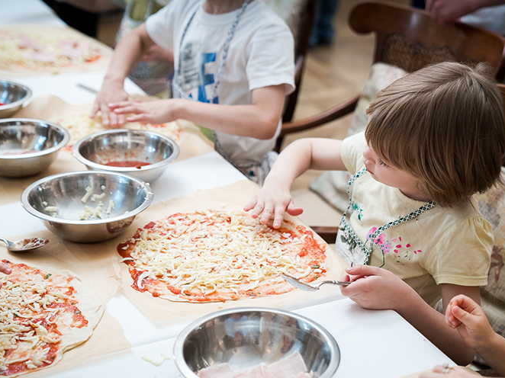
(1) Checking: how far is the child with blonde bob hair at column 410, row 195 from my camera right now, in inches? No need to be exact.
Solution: 43
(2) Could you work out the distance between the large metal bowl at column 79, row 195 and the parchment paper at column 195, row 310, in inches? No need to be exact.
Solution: 12
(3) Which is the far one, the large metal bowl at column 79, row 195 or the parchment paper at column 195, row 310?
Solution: large metal bowl
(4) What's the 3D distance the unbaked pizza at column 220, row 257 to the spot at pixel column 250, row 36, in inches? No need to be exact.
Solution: 21
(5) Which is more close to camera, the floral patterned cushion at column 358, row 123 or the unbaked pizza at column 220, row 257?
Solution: unbaked pizza
